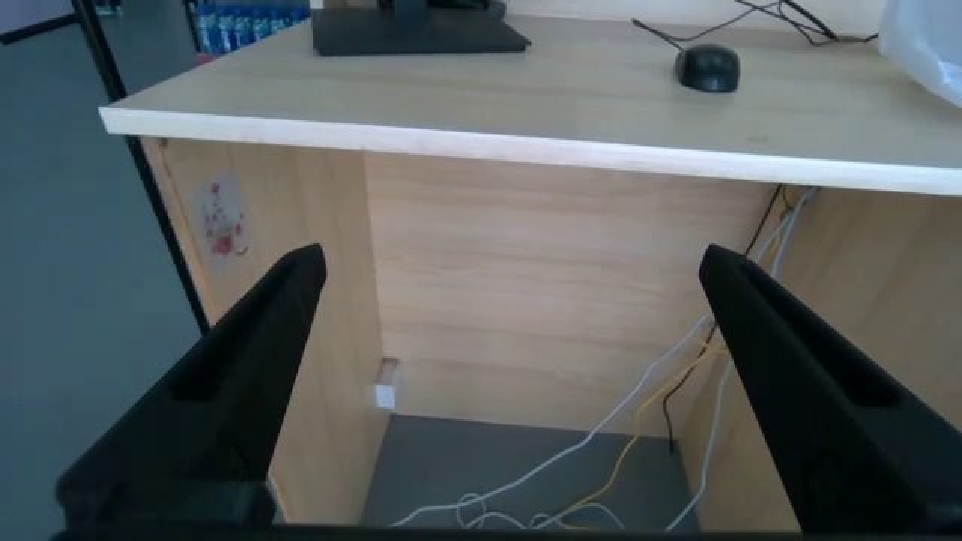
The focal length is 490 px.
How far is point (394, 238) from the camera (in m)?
0.919
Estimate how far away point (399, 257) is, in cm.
94.5
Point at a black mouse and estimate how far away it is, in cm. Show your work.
Location: (707, 62)
Edge pixels: (675, 68), (738, 68)
Size in pixels = 738 - 675 = 63 px
True size: about 5.3 cm
Distance from the camera = focal length * true size / size in pixels = 490 * 5.3 / 63 = 41.2 cm
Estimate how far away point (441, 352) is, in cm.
109.1
